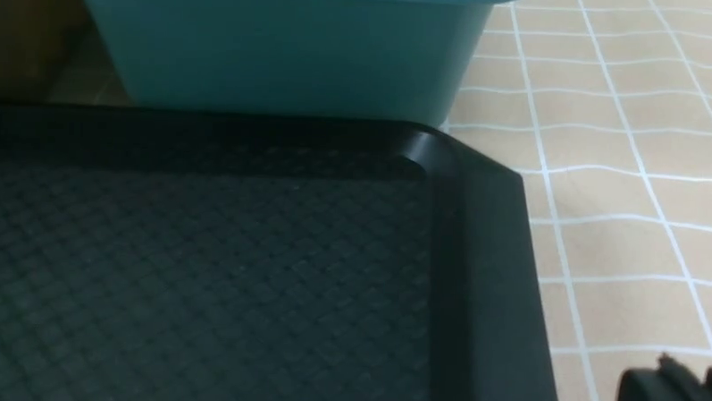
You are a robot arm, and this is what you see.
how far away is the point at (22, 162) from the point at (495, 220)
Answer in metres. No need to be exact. 0.23 m.
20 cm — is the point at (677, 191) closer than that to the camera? No.
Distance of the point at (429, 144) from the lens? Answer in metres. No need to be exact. 0.40 m.
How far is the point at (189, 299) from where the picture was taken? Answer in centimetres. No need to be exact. 33 cm.
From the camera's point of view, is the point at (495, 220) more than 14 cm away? Yes.
